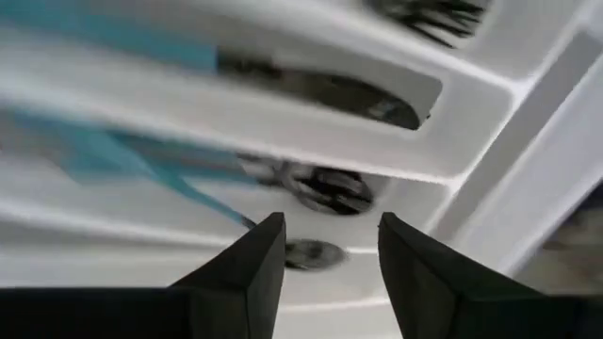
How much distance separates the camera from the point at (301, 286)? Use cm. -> 22.5cm
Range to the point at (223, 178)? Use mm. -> 174mm
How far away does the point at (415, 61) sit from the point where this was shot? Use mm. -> 158mm
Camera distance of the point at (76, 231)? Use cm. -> 16.6cm
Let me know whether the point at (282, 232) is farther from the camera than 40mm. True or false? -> True
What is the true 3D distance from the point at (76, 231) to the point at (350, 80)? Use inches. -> 6.7in
